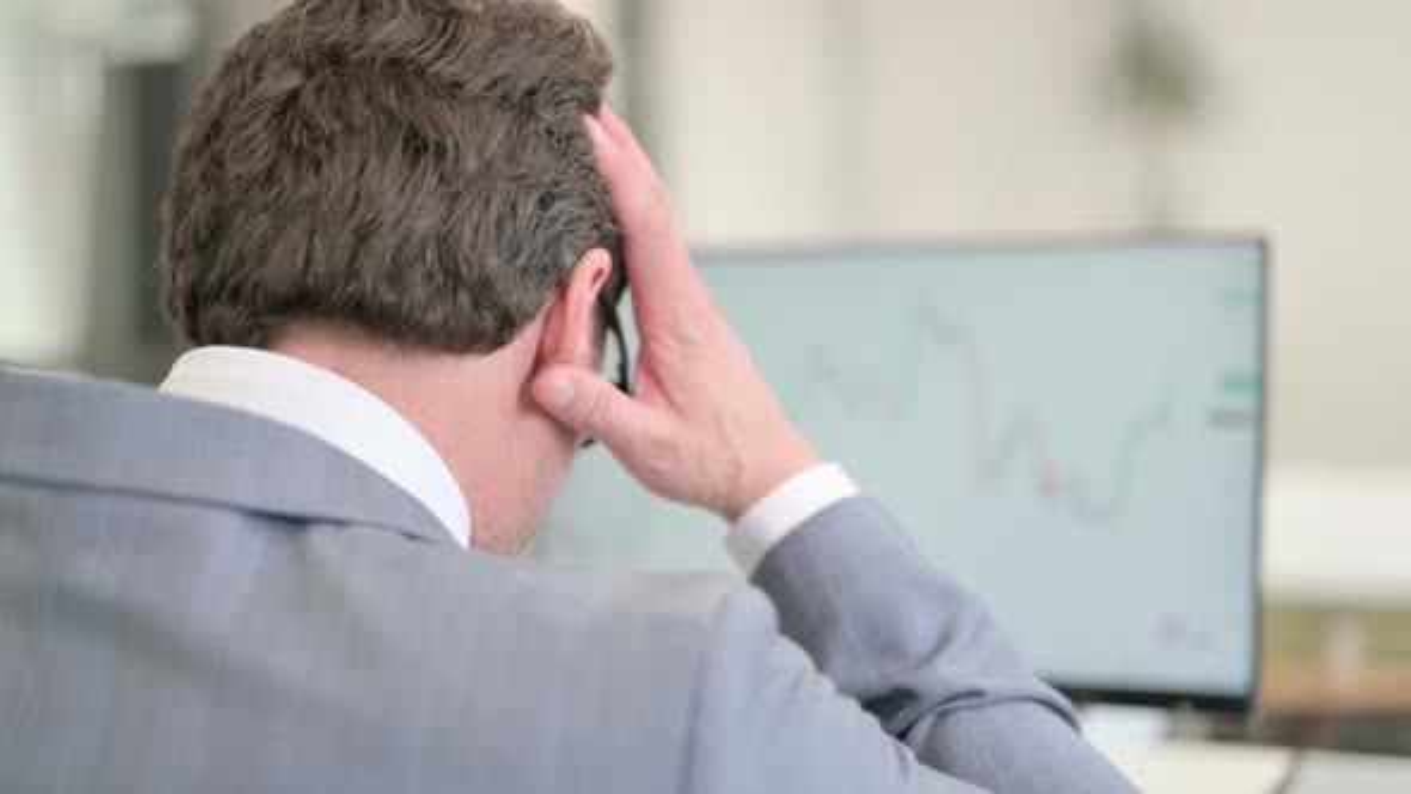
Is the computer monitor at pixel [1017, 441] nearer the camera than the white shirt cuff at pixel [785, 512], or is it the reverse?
white shirt cuff
